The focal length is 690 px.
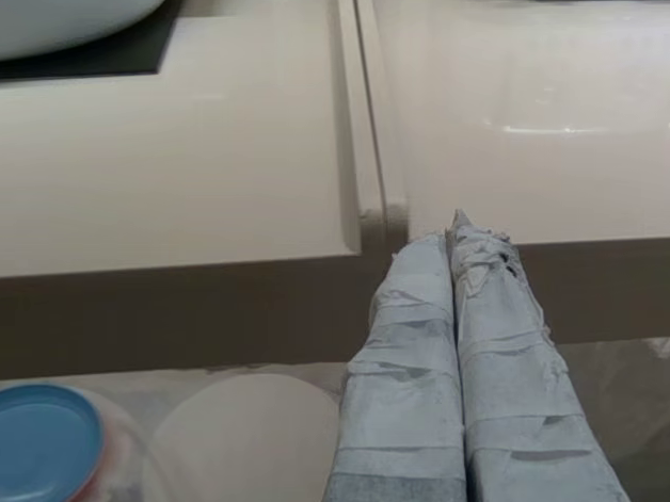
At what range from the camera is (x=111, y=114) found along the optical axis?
56.3 centimetres

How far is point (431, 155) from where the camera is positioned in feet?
1.62

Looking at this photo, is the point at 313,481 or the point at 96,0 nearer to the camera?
the point at 96,0

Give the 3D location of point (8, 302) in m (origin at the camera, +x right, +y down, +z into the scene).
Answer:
(-0.191, 0.031, 0.421)

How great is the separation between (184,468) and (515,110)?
0.53 meters

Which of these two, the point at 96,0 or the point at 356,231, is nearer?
the point at 356,231

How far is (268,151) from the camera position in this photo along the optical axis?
50.3cm

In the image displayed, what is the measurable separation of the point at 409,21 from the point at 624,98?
243 millimetres

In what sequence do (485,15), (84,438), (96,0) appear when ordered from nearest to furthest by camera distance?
(96,0) < (485,15) < (84,438)

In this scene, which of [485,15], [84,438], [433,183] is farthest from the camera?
[84,438]

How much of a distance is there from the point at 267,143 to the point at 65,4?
0.836ft

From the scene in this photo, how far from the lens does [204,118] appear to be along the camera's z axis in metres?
0.55

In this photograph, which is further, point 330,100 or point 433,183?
point 330,100

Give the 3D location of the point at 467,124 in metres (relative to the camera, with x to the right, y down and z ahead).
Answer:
(0.104, -0.097, 0.526)

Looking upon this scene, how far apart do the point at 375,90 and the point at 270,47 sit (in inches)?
7.07

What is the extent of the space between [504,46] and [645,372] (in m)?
0.35

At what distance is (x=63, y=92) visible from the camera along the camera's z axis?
59.8 cm

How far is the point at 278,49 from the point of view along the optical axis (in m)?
0.65

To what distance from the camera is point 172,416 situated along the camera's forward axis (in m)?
0.83

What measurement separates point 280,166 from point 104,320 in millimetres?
155

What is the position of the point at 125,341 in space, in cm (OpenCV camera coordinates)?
(-13.1, 5.8, 44.6)

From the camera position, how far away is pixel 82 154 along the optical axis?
0.51m

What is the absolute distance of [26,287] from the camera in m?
0.41
